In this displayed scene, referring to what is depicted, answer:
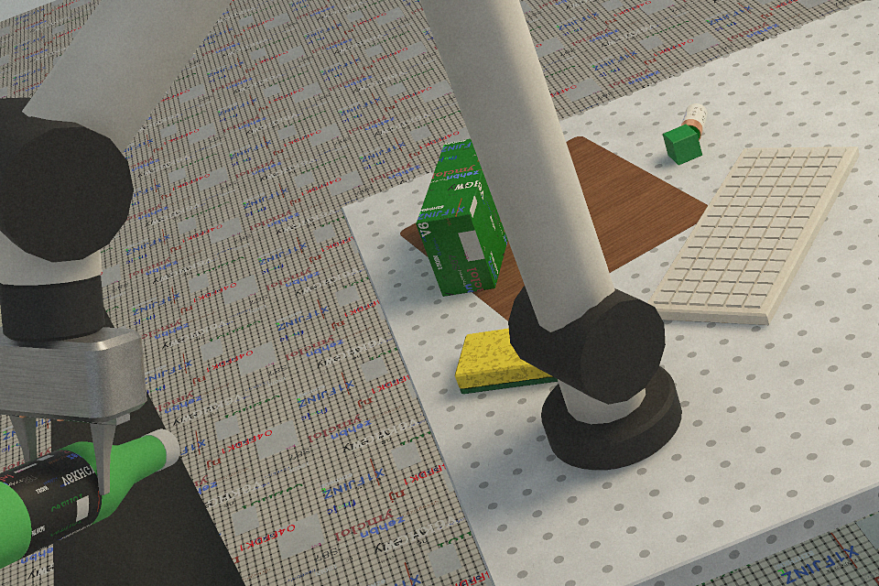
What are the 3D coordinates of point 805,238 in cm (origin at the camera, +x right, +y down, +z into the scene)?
(36.4, -5.4, 157.9)

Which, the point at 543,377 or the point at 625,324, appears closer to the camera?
the point at 625,324

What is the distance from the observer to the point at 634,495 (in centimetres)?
136.1

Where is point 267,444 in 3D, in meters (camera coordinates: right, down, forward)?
(-0.343, 0.303, 3.165)

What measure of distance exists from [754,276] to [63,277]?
28.66 inches

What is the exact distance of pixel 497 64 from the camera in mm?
1211

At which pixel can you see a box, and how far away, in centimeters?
(461, 223), 166.4 centimeters

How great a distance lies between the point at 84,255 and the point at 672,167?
0.887m

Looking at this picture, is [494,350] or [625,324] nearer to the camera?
[625,324]

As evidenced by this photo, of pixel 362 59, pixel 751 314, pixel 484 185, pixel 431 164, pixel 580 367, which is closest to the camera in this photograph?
pixel 580 367

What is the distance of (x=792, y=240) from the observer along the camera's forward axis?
5.176 feet

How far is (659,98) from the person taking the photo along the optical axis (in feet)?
6.406

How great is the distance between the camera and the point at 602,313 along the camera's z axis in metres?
1.325

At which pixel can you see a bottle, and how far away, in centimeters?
[71, 491], 110.8 centimeters

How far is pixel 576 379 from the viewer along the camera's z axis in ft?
4.402

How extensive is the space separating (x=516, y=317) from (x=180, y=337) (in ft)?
7.639

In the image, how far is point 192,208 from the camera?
13.687ft

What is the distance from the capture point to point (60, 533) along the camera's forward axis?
1.104 meters

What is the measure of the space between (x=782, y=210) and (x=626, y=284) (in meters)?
0.177
